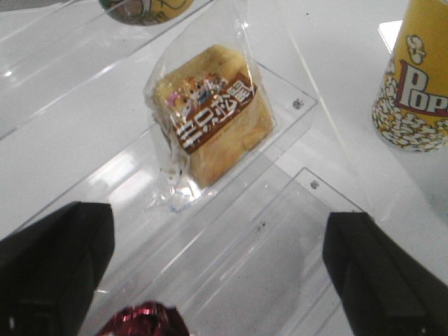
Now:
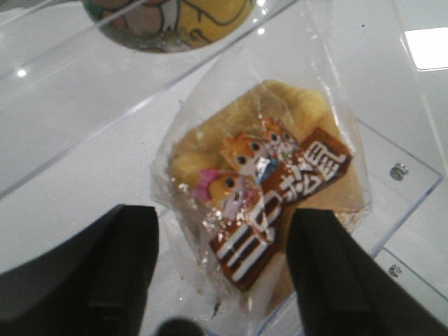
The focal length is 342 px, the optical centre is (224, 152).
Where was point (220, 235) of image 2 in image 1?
[178, 123]
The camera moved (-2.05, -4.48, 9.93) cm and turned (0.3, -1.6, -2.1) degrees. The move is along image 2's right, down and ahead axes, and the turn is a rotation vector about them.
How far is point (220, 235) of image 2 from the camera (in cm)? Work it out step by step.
In image 1: (178, 123)
Lens distortion: small
Corrected for the turn = (178, 123) rotated by (-0.3, 1.6, 2.1) degrees = (189, 123)
Parallax in y = 123 − 235 = -112 px
Pixels from centre = 123 − 152 = -29 px
Depth = (focal length × move down − pixels from centre × move ahead) ÷ parallax = (342 × (-4.48) − (-29) × 9.93) ÷ (-112) = (-1532.16 − (-287.97)) ÷ (-112) = -1244.19 ÷ (-112) = 11.1 cm
